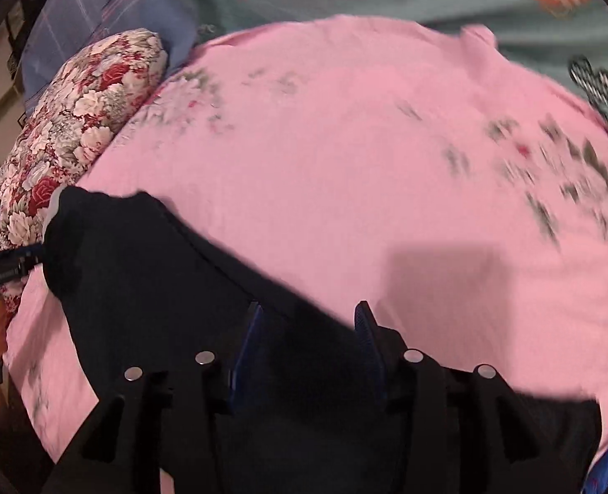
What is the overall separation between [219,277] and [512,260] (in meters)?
0.227

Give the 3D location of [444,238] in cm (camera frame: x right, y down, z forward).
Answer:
(10.5, -0.7, 17.2)

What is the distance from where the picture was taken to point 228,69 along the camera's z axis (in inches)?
13.71

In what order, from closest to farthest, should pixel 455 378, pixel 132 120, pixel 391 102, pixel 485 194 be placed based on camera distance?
pixel 455 378, pixel 485 194, pixel 391 102, pixel 132 120

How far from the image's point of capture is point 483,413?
0.046 m

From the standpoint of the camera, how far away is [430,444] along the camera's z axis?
40 mm

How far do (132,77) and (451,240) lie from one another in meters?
0.620

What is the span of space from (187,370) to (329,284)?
0.394 feet

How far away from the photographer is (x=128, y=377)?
0.200ft

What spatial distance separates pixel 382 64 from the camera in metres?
0.269

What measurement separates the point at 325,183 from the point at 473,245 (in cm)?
13.4

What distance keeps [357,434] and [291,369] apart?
5.8cm

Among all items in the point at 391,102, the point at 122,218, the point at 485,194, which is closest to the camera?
the point at 485,194

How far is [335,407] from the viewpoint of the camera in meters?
0.128

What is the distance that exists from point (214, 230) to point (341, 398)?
168mm

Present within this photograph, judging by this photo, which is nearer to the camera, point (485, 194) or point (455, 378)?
point (455, 378)

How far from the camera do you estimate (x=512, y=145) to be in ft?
0.635

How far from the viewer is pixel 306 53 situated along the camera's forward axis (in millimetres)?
326

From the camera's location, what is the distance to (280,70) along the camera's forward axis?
0.309 metres

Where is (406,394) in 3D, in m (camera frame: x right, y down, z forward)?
(0.031, 0.045, 0.064)

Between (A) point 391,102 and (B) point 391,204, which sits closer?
(B) point 391,204

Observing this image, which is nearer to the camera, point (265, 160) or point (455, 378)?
point (455, 378)

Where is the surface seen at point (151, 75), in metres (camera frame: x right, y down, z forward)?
(-0.344, -0.379, 0.395)
